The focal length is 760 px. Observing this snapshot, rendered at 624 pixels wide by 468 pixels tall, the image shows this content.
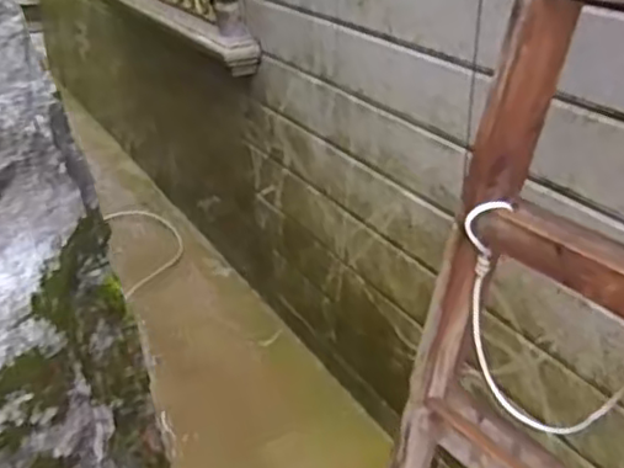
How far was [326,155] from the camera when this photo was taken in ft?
6.434

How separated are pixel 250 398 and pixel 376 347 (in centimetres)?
53.2

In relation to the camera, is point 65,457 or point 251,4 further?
point 251,4

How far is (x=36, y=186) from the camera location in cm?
63.0

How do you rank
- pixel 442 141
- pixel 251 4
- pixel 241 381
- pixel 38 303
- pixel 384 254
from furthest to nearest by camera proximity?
pixel 241 381
pixel 251 4
pixel 384 254
pixel 442 141
pixel 38 303

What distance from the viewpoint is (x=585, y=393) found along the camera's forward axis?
1.341m

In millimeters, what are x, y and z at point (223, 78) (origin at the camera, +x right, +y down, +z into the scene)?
(-277, -487, 2384)

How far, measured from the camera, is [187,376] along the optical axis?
2.448 metres

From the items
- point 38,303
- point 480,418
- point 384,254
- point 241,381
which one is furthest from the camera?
point 241,381

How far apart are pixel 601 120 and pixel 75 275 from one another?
0.840m

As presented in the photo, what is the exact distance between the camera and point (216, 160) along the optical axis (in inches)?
108.35

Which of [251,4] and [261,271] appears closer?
[251,4]

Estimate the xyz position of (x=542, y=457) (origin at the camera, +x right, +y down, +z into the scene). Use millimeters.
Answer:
(321, 311, 1065)

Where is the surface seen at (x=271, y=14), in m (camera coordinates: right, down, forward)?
(-0.109, -0.592, 2.053)

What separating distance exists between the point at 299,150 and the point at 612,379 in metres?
1.092

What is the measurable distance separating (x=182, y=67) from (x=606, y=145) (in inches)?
73.81

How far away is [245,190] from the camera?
2557 millimetres

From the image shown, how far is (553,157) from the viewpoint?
128.3 cm

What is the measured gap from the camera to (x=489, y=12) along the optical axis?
1.358 metres

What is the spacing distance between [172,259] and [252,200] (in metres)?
0.540

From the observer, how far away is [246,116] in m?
2.352

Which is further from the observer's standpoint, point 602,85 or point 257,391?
point 257,391

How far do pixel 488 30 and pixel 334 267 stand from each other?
0.854 meters
